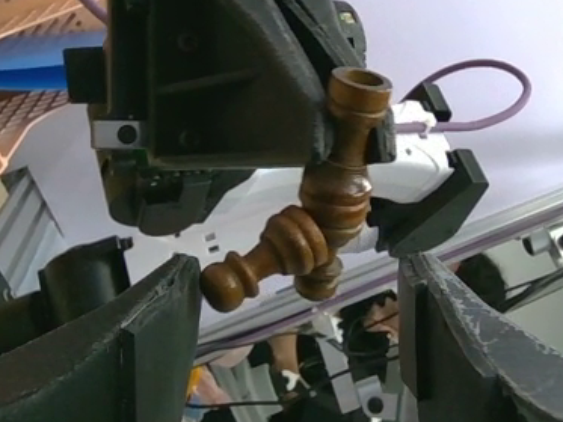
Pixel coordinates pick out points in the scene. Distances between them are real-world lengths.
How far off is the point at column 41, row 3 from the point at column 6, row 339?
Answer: 0.374 m.
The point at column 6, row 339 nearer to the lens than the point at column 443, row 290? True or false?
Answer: False.
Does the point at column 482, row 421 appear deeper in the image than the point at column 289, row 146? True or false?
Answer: False.
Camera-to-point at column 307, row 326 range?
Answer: 0.925 m.
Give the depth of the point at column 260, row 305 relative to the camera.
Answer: 0.883 m.
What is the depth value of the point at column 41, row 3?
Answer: 0.709 m.
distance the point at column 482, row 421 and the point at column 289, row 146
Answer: 0.091 m.
